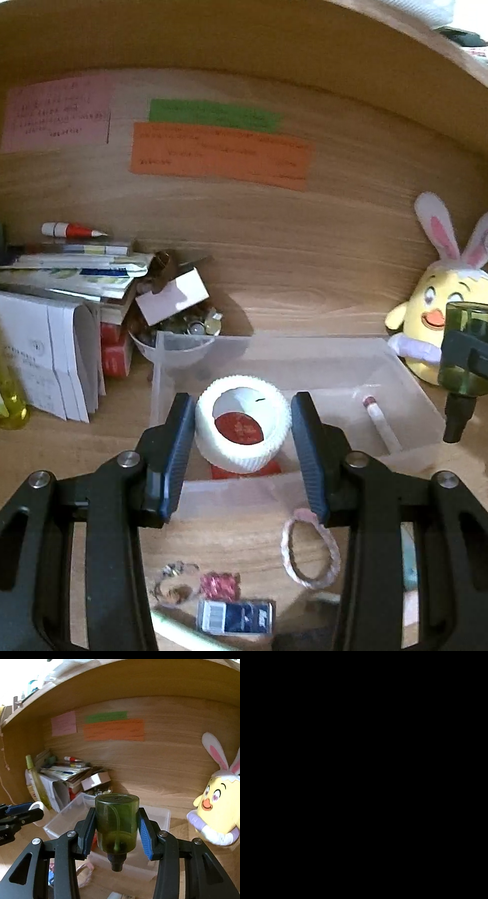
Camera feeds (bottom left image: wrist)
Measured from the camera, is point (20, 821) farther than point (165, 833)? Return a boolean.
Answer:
True
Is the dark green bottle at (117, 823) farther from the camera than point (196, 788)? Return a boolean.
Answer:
False
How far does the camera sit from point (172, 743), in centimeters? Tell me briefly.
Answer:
30.0 cm or so.
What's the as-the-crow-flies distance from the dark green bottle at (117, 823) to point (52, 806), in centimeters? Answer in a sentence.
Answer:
That's roughly 38.3 cm.
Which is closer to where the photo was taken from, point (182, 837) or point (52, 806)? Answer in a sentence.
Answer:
The closer one is point (182, 837).
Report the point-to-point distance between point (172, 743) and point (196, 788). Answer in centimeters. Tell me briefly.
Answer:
About 16.0 cm, straight-line.
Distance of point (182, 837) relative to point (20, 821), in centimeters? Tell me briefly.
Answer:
Approximately 35.0 cm.
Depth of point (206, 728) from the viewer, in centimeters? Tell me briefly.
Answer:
Estimated at 23.8 cm.
